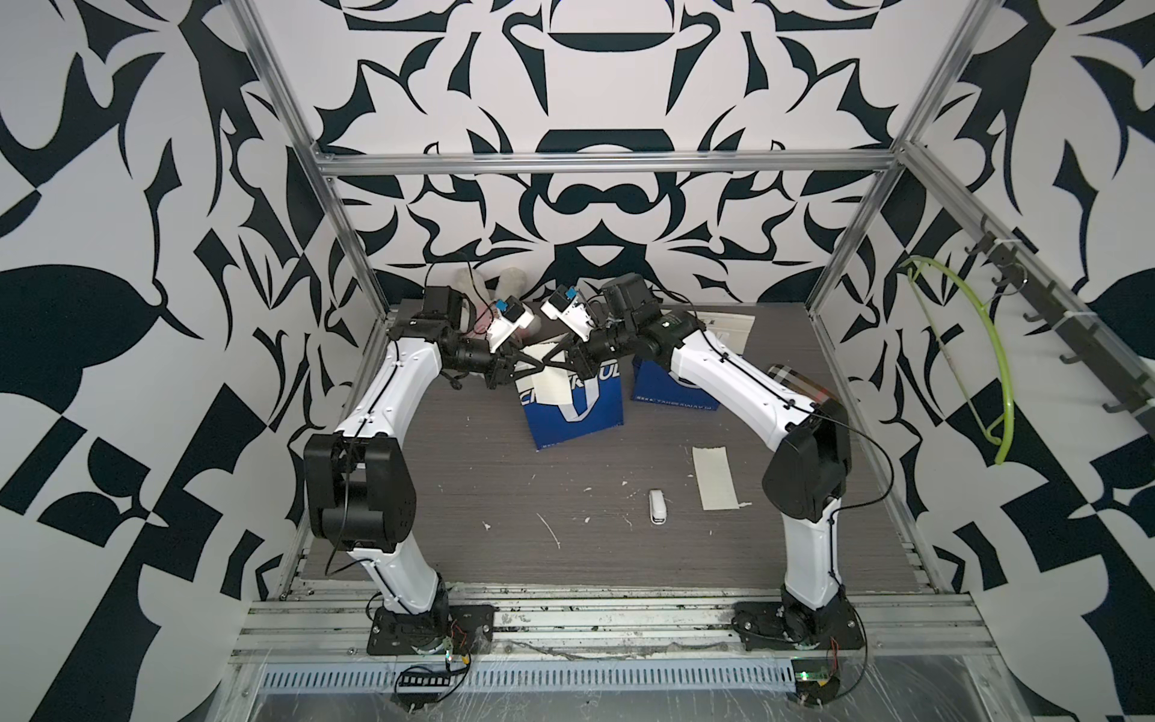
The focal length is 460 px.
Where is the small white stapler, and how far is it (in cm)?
(659, 513), 84.7 cm
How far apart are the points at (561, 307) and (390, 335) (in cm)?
25.3
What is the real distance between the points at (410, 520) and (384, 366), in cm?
18.9
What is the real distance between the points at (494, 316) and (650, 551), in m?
0.514
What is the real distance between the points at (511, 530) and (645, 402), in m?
0.388
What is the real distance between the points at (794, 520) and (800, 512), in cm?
2.3
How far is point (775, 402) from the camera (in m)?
0.537
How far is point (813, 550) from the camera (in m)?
0.588
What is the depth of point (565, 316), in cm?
72.6
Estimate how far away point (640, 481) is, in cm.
91.9
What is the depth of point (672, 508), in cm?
88.7
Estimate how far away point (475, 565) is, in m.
0.818
